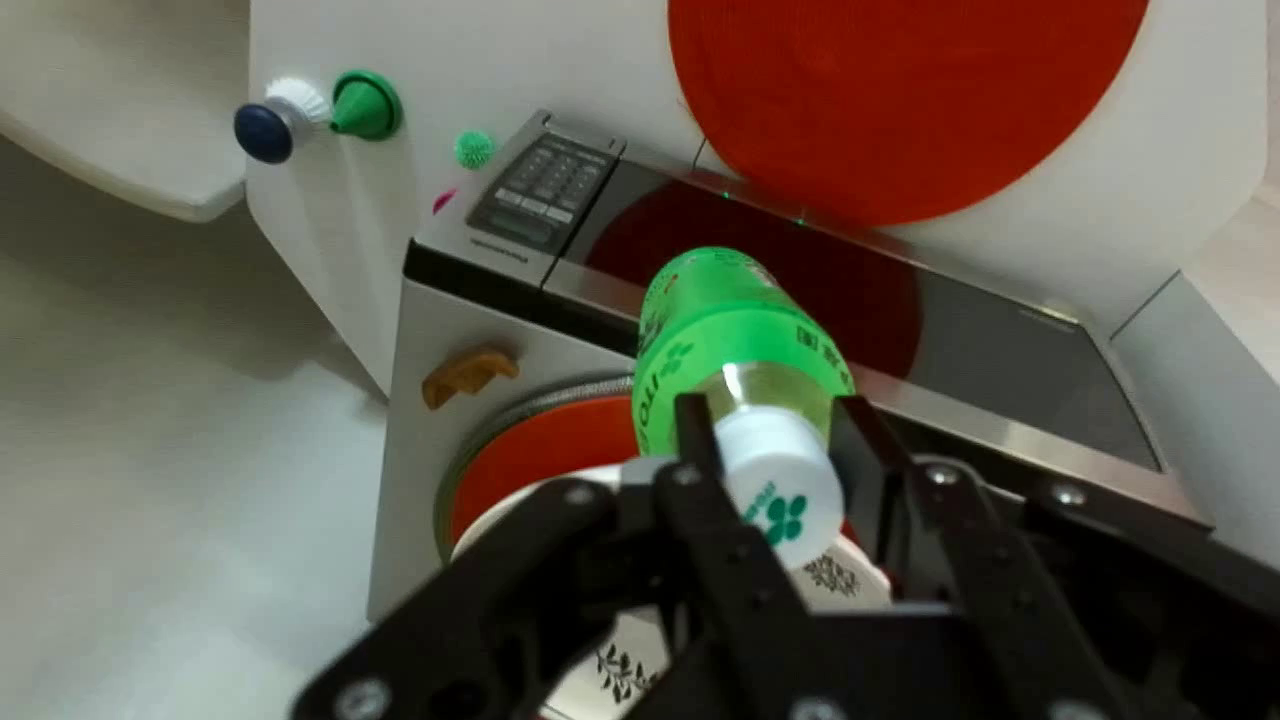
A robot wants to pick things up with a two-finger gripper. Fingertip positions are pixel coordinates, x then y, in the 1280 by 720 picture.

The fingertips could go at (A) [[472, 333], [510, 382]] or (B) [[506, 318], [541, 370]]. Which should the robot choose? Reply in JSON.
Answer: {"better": "A", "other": "slips"}

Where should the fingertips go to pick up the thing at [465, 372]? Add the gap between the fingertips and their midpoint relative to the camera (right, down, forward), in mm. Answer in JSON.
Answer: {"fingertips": [[452, 341], [491, 391]], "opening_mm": 45, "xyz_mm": [-114, 3, 493]}

